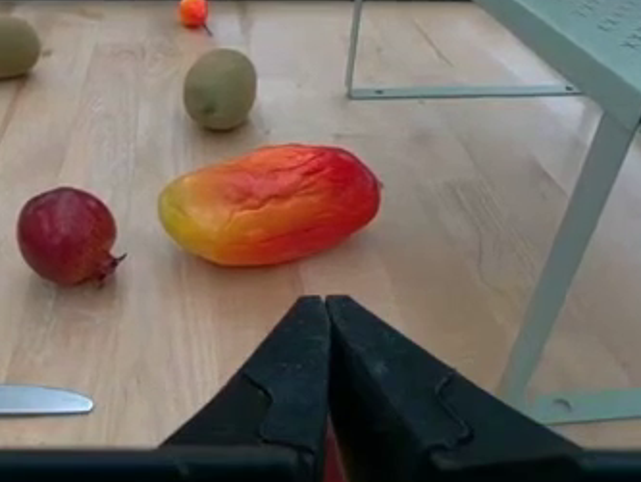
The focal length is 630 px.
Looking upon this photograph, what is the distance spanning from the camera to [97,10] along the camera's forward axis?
637mm

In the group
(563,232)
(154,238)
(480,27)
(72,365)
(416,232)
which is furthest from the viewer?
(480,27)

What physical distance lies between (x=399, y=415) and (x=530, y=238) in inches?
13.45

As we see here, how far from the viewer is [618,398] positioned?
297mm

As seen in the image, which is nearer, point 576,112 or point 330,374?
point 330,374

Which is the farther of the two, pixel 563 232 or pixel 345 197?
pixel 345 197

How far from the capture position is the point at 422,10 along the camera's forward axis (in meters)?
0.71

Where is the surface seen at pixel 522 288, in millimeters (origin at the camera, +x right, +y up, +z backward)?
(109, -25, -351)

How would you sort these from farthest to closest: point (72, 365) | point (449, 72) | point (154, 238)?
1. point (449, 72)
2. point (154, 238)
3. point (72, 365)

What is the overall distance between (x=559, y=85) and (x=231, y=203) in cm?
38.5

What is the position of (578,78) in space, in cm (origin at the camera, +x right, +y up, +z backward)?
(8.5, 5.4, -21.1)

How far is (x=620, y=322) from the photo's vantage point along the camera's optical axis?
1.109 feet

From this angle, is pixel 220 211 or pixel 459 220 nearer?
pixel 220 211

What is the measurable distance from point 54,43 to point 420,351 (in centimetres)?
58.2

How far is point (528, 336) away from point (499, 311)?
3.11 inches

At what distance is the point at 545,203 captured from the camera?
0.42 metres

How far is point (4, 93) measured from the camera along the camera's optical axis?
473 millimetres

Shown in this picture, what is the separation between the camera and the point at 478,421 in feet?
0.21

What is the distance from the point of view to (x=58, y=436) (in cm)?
25.0

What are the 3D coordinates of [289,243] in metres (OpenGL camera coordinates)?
(-0.017, -0.001, -0.326)

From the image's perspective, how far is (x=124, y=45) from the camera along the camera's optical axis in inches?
22.39

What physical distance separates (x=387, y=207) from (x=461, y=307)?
3.55 inches

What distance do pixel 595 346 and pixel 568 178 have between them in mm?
161
